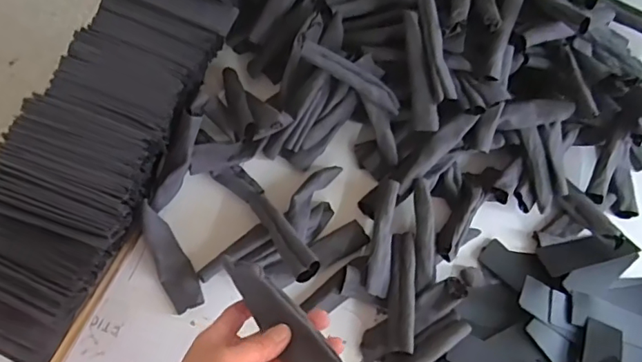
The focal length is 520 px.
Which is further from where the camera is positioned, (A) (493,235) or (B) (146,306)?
(A) (493,235)

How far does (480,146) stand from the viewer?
0.694 m

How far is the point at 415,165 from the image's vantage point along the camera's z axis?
2.289 ft

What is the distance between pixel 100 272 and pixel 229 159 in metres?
0.213

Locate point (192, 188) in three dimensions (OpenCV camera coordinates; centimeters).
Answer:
(-17.2, 1.0, 69.7)

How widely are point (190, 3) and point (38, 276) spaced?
389 mm

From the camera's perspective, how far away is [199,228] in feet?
2.246

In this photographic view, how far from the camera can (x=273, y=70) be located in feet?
2.519

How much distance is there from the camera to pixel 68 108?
63.2cm

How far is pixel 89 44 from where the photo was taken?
2.196 ft

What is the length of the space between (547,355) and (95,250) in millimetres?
552

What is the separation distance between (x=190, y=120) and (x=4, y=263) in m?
0.270

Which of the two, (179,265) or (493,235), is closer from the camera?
(179,265)

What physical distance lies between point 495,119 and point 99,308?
1.809 ft

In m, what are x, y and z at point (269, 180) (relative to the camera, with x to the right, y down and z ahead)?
(-0.073, 0.000, 0.737)

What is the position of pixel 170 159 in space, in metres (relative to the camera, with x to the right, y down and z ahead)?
(-0.192, -0.027, 0.663)

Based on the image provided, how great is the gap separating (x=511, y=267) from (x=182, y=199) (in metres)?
0.455

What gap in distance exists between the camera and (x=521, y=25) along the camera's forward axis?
2.222 ft

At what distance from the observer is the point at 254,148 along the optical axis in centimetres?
71.1

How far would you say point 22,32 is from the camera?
171.1cm

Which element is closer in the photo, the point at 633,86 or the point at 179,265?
the point at 179,265
